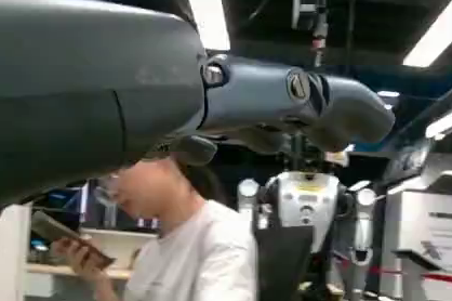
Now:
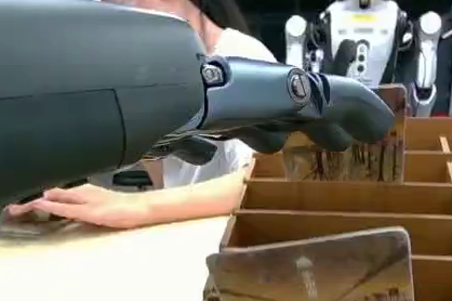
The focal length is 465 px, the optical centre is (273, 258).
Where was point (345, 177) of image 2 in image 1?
out of view
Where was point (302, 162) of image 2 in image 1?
out of view
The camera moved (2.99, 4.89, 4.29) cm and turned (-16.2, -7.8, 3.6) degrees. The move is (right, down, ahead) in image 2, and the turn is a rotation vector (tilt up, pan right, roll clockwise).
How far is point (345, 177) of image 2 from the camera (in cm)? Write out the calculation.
Match in image 1: out of view, so can't triangulate
Estimated depth ≈ 21.2 cm
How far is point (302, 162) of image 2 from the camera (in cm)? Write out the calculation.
Match in image 1: out of view, so can't triangulate
Estimated depth ≈ 21.1 cm
